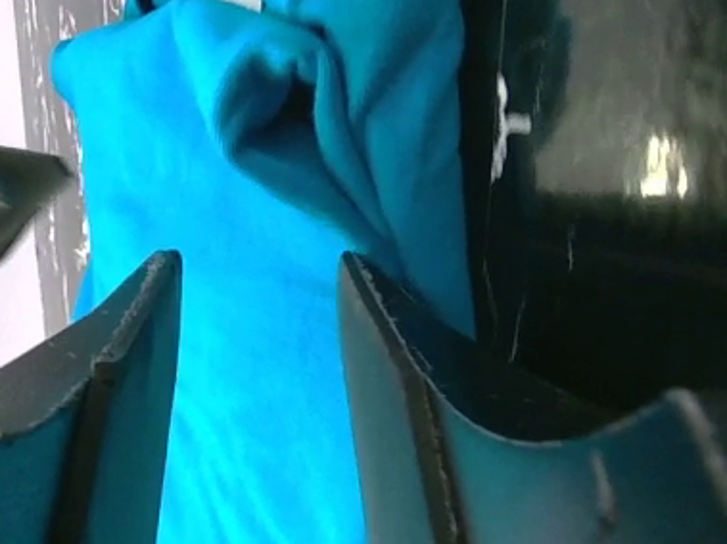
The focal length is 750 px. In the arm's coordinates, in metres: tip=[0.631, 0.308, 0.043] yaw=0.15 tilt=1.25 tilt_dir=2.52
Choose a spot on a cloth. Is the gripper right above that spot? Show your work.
Cloth: pixel (282, 138)
Spot straight below the gripper: (316, 261)
Error right in the picture ≈ 0.013 m (measured parallel to the ground, though from here the point appears left of the landing spot)
Error up in the picture ≈ 0.027 m
Picture right, in the arm's axes = (cos(yaw), sin(yaw)) = (cos(0.15), sin(0.15)) = (0.989, 0.149)
Picture up, in the arm's axes = (-sin(yaw), cos(yaw)) = (-0.149, 0.989)
Move = error right × picture right + error up × picture up = 0.013 × (0.989, 0.149) + 0.027 × (-0.149, 0.989) = (0.009, 0.029) m
New position = tip + move = (0.631, 0.308) + (0.009, 0.029) = (0.640, 0.337) m
Length of the move = √(0.009² + 0.029²) = 0.030 m
Lined up (within 0.02 m)? 0.030 ≥ 0.02, so no
